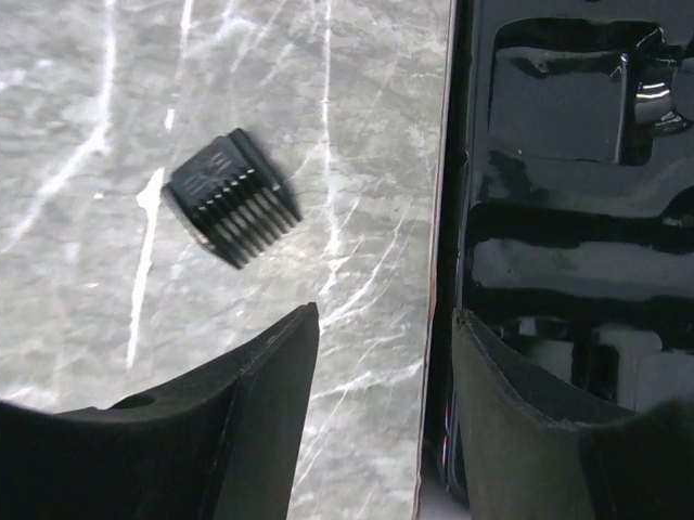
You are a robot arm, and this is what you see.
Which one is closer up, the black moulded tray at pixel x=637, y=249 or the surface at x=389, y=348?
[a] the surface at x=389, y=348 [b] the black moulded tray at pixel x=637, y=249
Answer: b
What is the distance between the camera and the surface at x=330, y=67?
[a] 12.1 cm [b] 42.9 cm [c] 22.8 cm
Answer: c
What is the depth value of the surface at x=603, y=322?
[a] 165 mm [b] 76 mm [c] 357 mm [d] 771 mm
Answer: a
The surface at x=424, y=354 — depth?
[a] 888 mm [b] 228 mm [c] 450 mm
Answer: b
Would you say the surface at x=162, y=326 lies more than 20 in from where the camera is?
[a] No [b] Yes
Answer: a
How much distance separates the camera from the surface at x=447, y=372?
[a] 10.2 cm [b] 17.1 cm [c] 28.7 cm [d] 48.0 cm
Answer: b
